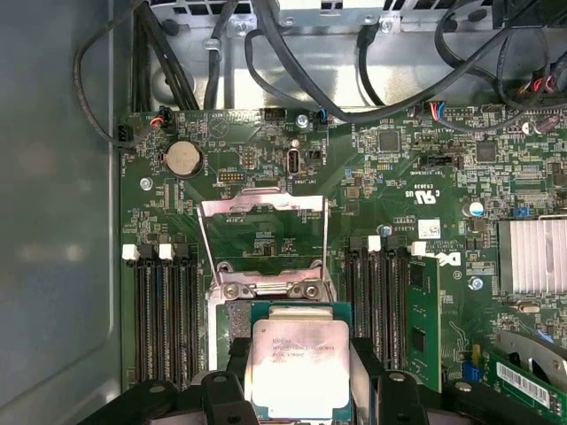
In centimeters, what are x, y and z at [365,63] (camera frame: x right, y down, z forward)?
(5.2, -9.5, 21.6)

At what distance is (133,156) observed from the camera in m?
0.212

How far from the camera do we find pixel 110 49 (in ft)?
0.674

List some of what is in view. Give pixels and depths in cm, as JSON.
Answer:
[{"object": "green motherboard", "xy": [265, 150], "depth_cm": 21.1}, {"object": "cpu cover", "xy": [261, 198], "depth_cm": 20.7}]

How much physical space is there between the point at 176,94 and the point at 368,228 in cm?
14.6

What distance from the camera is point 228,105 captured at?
22.7cm

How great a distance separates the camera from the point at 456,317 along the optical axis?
0.675ft

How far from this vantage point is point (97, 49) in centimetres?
19.2

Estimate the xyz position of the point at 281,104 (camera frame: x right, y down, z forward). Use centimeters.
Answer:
(0.0, -7.2, 22.3)

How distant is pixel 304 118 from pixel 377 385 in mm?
152

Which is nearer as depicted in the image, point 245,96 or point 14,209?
point 14,209

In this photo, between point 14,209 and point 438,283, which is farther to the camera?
point 438,283

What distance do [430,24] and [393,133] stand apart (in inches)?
3.31

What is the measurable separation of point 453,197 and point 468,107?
55mm

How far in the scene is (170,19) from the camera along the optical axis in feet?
0.729

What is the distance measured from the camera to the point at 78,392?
0.170m

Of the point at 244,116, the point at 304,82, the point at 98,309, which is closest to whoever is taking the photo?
the point at 304,82

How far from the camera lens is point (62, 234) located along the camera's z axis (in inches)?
6.32
